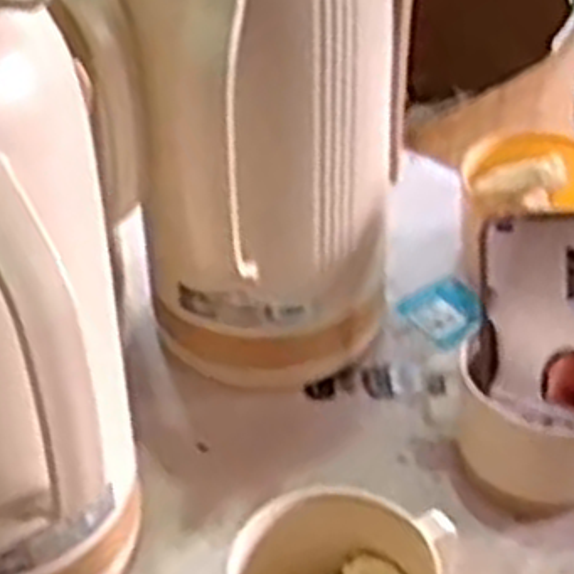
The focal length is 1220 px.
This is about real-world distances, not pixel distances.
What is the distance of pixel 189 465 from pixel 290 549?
119 millimetres

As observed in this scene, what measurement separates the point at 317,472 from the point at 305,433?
1.48 inches

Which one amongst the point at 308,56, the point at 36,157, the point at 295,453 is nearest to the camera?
the point at 36,157

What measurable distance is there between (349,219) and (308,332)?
86 millimetres

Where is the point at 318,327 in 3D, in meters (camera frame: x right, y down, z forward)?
(0.020, 0.026, 0.773)

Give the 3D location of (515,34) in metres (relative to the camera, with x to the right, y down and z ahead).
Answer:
(0.316, -0.349, 1.675)

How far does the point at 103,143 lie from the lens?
0.672 m

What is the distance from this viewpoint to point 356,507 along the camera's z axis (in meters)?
0.663

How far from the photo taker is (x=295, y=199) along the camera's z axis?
2.293 ft

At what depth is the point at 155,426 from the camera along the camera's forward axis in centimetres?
77.9

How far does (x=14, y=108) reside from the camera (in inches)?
20.17

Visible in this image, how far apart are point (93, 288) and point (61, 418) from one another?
0.112 meters

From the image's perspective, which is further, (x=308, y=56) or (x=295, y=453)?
(x=295, y=453)

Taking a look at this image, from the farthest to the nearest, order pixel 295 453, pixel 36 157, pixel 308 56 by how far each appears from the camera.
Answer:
pixel 295 453, pixel 308 56, pixel 36 157

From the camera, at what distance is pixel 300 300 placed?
74.8 centimetres

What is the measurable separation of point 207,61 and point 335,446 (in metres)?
0.275

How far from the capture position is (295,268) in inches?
28.79

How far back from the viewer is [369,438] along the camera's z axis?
0.772 meters

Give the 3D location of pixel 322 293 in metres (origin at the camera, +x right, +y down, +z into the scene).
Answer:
(0.022, 0.004, 0.750)

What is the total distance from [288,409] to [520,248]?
185 mm

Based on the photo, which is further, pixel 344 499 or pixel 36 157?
pixel 344 499

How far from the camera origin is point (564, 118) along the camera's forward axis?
142.2 centimetres
